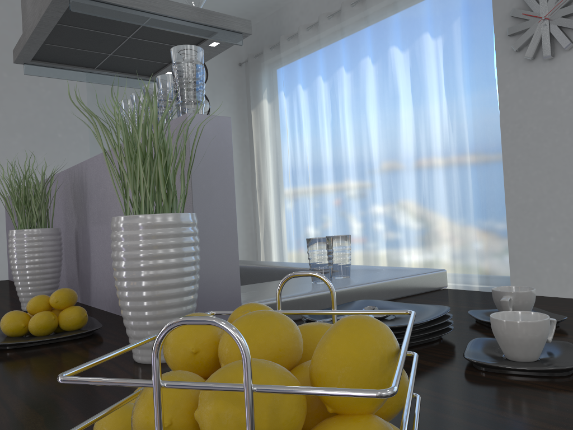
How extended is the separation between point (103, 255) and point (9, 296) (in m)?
0.76

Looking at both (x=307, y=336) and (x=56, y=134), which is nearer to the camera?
(x=307, y=336)

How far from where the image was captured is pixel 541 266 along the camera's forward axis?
3.27m

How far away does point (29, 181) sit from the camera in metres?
1.53

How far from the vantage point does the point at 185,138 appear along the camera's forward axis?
34.4 inches

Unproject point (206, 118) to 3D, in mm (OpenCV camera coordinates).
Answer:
(-161, -194, 998)

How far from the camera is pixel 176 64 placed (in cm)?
104

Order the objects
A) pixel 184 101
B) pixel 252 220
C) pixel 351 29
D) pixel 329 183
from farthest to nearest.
pixel 252 220, pixel 329 183, pixel 351 29, pixel 184 101

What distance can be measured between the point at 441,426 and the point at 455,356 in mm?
267

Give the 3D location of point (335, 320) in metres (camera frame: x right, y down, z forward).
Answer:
(0.04, 0.09, 0.43)

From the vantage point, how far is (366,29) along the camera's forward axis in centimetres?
455

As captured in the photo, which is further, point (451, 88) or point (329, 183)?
point (329, 183)

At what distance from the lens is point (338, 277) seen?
1.38m

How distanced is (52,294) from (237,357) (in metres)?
0.88

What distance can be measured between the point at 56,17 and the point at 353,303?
76.1 inches

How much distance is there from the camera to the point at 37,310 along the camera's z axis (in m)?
1.06

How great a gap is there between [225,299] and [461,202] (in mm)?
3178

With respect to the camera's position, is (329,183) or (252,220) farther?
(252,220)

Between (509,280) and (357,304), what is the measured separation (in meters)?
2.94

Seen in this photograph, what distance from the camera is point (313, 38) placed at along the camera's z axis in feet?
16.8

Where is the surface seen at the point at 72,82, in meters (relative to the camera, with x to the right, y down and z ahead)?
(-1.77, -1.10, 4.11)

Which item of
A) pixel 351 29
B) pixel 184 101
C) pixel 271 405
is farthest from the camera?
pixel 351 29

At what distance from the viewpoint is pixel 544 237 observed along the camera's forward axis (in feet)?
10.7
